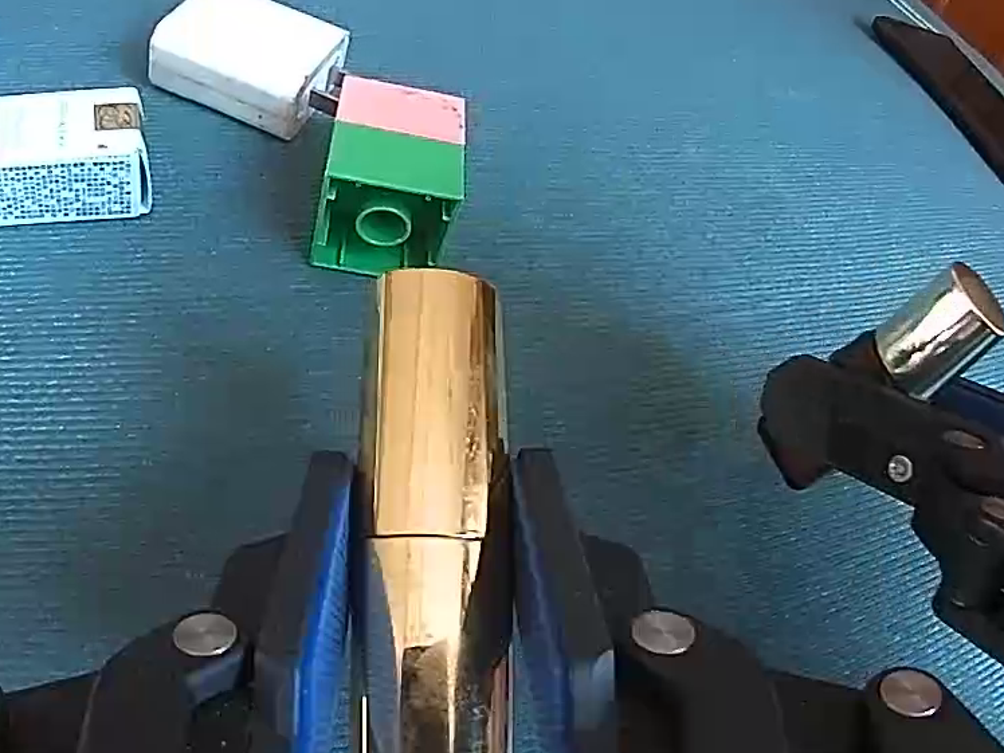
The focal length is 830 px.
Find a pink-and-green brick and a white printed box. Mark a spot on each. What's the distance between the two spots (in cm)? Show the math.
Pink-and-green brick: pixel (392, 181), depth ≈ 18.2 cm
White printed box: pixel (18, 173), depth ≈ 17.5 cm
Gap across the image ≈ 8.8 cm
Depth gap = 18.2 - 17.5 = 0.7 cm
Total distance = √(gap across the image² + depth gap²) = √(8.8² + 0.7²) = 8.8 cm
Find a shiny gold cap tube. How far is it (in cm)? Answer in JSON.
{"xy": [436, 443], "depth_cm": 11.1}
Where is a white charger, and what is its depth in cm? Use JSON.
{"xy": [243, 54], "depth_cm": 21.8}
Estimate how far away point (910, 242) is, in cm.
26.2
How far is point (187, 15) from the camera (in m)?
0.222
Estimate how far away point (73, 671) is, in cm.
12.4
